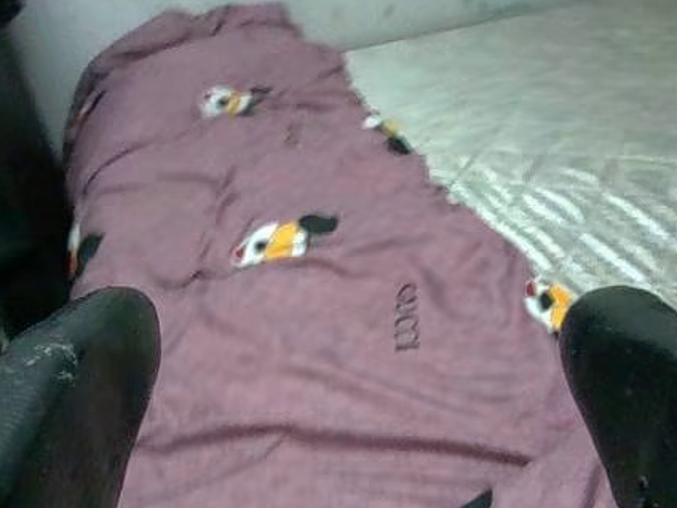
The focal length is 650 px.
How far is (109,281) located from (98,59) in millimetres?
671

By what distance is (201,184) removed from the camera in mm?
902

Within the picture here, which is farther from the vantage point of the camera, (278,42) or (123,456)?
(278,42)

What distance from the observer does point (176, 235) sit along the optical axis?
0.808 metres

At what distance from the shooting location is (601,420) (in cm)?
9.0

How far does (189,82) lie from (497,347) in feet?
2.634

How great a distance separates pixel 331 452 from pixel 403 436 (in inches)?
2.22

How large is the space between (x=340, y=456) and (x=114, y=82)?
923 mm

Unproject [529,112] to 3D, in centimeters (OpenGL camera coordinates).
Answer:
(29.8, 22.0, -103.1)

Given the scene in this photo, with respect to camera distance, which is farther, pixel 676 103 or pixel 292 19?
pixel 292 19

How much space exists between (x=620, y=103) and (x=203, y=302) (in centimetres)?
72.6

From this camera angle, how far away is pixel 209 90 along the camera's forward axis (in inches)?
44.78

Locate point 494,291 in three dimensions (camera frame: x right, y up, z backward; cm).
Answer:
(15.0, -3.7, -62.8)

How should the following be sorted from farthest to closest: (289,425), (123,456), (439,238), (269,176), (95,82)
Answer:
1. (95,82)
2. (269,176)
3. (439,238)
4. (289,425)
5. (123,456)

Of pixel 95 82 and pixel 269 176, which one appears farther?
pixel 95 82

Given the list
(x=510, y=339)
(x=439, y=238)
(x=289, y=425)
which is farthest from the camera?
(x=439, y=238)

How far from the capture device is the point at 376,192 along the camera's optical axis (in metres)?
0.825

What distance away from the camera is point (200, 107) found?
109.9 centimetres

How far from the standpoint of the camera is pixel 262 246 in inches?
29.83

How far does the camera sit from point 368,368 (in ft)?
1.848

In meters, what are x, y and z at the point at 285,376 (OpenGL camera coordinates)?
(-0.047, -0.108, -0.567)

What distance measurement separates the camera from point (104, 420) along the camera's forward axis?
7.9cm

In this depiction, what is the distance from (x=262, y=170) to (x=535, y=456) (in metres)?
0.577
